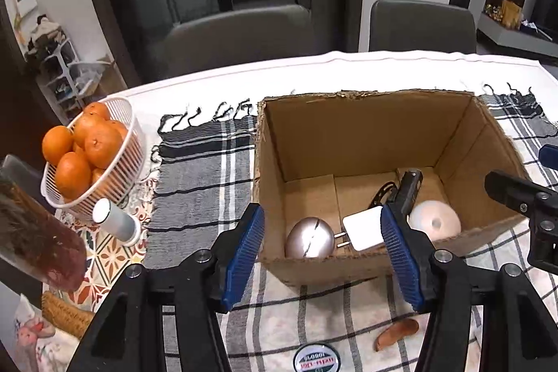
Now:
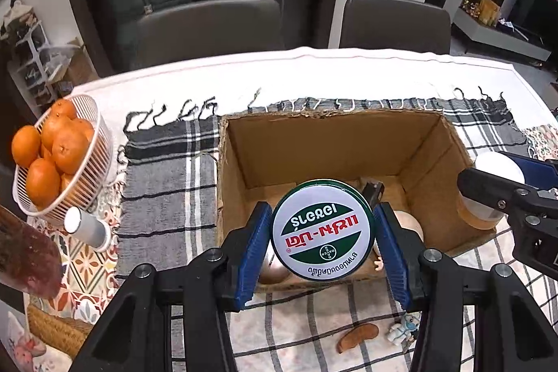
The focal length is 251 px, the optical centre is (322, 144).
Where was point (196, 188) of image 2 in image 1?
[231, 183]
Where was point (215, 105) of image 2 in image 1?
[250, 106]
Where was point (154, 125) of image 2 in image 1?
[189, 126]
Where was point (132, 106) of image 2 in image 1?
[166, 110]
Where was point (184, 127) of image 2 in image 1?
[219, 127]
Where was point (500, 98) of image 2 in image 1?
[529, 93]
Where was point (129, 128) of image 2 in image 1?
[163, 129]
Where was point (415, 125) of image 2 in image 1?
[448, 109]
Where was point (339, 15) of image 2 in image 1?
[366, 24]
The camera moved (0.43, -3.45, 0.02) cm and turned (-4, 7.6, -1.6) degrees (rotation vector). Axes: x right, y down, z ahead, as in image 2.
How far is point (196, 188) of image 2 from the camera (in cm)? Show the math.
Same point in image 1: (231, 183)
Lens distortion: too large to triangulate
Depth by eye ≈ 32.4 cm
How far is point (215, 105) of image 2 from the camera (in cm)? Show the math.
Same point in image 1: (250, 106)
Lens distortion: too large to triangulate
Depth by eye ≈ 41.8 cm
